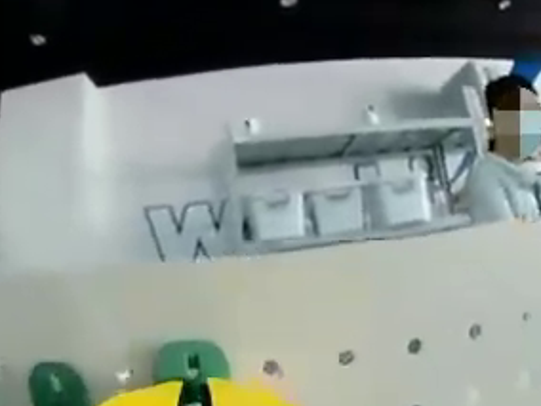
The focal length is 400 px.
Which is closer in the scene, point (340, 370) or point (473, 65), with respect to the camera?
point (340, 370)

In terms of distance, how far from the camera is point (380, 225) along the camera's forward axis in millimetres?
2024

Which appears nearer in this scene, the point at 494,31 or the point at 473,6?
the point at 473,6

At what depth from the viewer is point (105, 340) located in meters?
0.127

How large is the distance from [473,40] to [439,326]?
327.3 cm

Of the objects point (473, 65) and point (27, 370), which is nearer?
point (27, 370)

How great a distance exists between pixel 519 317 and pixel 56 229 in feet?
8.520

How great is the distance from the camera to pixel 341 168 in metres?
2.691

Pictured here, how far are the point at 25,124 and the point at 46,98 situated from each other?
0.801 ft

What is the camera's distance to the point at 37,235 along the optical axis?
227.1 cm

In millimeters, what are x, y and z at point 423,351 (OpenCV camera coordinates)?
(57, 53, 132)

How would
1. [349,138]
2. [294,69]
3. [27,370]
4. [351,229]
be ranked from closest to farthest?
[27,370] < [351,229] < [349,138] < [294,69]

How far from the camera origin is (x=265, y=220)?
2.010 meters

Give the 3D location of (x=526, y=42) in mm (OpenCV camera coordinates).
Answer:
(2254, -1297, 2740)

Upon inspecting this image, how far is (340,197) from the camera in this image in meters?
2.075

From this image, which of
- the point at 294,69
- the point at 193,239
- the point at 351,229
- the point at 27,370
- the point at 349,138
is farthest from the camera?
the point at 294,69

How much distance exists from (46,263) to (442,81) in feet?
10.250

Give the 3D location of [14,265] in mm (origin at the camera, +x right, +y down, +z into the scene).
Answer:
(-1638, 426, 2214)

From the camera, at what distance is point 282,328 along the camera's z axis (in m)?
0.131

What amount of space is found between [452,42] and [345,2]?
1.055 meters

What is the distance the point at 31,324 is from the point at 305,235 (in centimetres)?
198.0

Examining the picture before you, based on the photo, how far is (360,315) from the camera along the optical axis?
5.24 inches

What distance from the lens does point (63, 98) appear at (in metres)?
2.461
